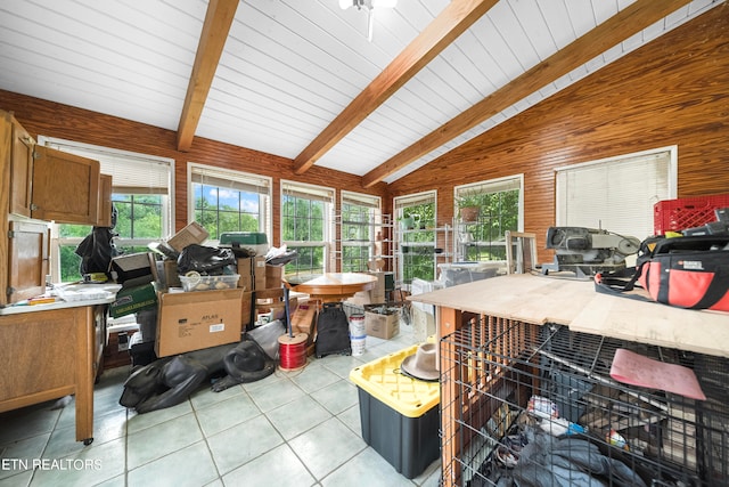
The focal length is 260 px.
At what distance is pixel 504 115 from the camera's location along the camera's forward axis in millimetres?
3654

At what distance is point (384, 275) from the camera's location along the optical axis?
4.56 m

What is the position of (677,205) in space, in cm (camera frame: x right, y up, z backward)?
(252, 30, -210)

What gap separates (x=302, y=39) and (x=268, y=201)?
201 cm

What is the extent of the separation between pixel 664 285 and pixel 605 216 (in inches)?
111

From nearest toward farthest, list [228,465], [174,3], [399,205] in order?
[228,465] → [174,3] → [399,205]

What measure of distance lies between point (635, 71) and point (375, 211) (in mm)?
3793

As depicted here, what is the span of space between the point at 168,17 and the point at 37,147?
3.81 ft

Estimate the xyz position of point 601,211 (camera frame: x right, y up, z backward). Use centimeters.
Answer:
(275, 37, -301)

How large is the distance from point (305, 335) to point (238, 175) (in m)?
2.24

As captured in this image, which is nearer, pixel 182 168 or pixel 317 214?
pixel 182 168

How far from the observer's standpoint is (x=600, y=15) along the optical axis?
7.76 feet

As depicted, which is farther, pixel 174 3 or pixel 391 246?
pixel 391 246

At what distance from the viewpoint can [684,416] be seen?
90 centimetres

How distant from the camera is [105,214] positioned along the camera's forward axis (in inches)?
81.7

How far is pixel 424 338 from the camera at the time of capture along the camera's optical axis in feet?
9.23

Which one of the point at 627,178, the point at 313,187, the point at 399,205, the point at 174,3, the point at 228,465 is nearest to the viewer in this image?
the point at 228,465

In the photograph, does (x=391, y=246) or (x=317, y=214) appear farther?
(x=391, y=246)

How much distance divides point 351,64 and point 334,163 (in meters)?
1.85

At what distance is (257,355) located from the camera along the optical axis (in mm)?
2242

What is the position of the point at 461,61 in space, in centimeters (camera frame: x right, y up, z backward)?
(98, 184, -263)

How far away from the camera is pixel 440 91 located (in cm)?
301

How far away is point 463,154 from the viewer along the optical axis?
419 cm
